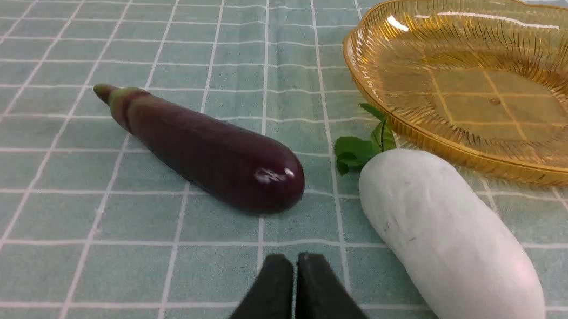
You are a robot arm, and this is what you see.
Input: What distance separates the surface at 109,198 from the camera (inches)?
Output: Approximately 11.5 in.
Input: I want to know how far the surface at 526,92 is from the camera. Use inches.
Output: Approximately 15.5 in.
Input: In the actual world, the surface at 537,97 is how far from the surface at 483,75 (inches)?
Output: Approximately 1.8 in.
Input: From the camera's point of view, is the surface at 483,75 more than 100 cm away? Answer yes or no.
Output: No.
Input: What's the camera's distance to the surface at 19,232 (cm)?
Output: Approximately 27.1 cm.
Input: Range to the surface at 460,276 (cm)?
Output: Approximately 21.0 cm.
